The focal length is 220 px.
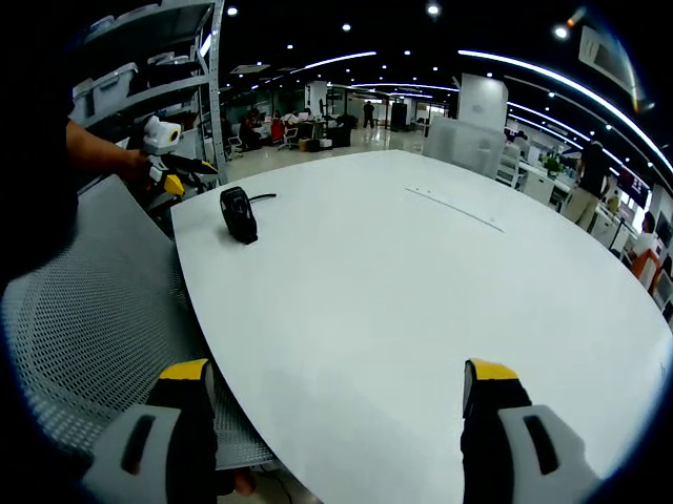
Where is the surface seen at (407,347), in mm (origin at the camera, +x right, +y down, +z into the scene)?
(71, 93, 215)

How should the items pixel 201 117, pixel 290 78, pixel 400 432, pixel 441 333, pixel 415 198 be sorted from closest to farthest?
pixel 400 432 → pixel 441 333 → pixel 415 198 → pixel 201 117 → pixel 290 78

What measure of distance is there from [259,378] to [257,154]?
5.108 m

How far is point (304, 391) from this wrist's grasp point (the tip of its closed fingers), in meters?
0.087

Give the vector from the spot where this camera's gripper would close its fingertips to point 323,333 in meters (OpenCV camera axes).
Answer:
(-0.022, 0.018, 0.105)

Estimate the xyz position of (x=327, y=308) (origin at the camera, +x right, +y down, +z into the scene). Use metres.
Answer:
(-0.015, 0.058, 0.258)

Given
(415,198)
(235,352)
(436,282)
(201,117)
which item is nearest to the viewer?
(235,352)

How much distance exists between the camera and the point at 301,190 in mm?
566

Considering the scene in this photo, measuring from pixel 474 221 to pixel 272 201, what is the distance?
493mm

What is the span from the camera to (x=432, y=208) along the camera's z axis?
49.6cm

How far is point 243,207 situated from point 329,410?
33.2 centimetres

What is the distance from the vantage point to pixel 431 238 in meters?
0.386

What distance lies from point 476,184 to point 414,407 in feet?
2.807

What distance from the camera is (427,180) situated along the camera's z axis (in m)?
0.691

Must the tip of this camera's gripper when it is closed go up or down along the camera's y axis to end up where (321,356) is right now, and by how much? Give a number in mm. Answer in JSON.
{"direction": "down", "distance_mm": 35}

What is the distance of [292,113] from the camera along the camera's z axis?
4.404 metres

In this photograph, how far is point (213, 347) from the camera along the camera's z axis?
20.5 cm

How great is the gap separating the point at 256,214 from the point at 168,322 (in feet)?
1.005

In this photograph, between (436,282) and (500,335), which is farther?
(436,282)

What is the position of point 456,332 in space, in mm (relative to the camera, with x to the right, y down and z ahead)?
(137, 86, 226)

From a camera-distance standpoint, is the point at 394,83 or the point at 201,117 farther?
the point at 394,83

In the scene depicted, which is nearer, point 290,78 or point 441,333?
point 441,333

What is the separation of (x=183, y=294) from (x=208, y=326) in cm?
10.9

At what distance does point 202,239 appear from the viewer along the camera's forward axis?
37.9 centimetres

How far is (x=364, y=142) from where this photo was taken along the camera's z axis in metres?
4.720

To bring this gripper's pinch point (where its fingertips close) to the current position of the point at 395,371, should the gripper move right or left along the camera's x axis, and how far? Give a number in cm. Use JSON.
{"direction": "right", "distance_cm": 5.0}

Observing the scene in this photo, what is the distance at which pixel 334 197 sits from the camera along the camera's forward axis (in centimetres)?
52.6
